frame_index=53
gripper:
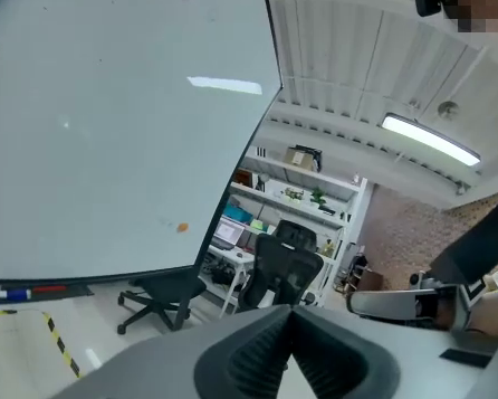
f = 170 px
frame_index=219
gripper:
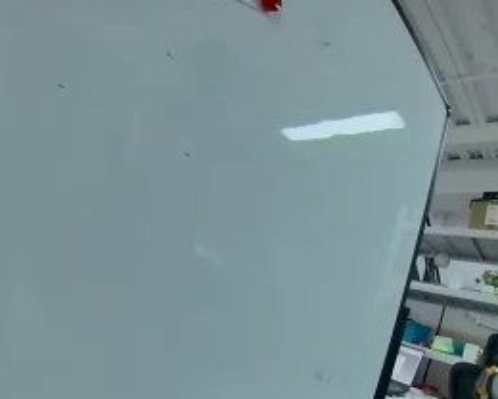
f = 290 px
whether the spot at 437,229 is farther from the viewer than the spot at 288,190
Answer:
Yes
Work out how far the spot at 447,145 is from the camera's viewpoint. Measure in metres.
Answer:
2.31 m
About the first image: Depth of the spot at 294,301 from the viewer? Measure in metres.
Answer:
1.12 m
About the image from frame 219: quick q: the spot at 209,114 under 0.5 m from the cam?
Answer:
Yes
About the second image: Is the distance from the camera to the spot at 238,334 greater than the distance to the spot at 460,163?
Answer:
No
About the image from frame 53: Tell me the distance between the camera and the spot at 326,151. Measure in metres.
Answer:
2.59 m
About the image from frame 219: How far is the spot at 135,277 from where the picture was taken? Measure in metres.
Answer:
0.28 m
